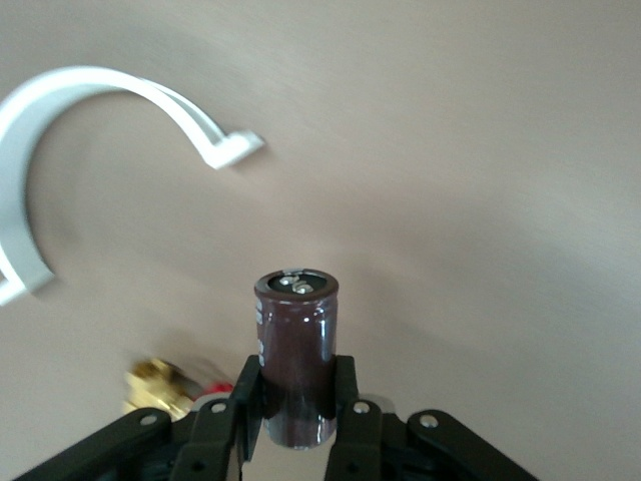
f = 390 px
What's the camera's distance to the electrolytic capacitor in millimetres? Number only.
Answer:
139
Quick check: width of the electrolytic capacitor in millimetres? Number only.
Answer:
28
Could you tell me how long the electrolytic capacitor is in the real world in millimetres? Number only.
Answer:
69
